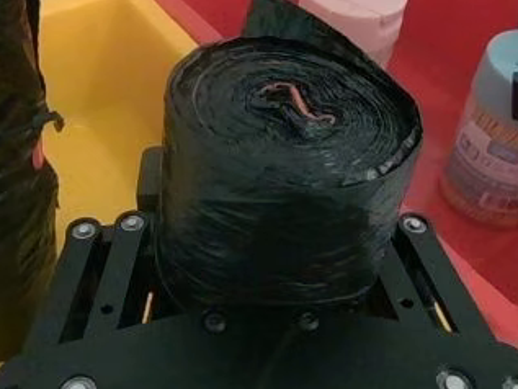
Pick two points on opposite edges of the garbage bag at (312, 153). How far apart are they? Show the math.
True size ≈ 4.7 cm
Edge pixels: (164, 144), (413, 160)
Size in pixels = √((413 - 164)² + (160 - 144)²) = 250 px
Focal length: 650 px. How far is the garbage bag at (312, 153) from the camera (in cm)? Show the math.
Depth = focal length · true size / size in pixels = 650 · 4.7 / 250 = 12.2 cm
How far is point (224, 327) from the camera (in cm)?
11.8
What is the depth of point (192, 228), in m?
0.12
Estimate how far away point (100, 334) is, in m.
0.12
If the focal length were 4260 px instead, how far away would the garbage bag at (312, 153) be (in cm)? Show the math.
Depth = focal length · true size / size in pixels = 4260 · 4.7 / 250 = 80.1 cm
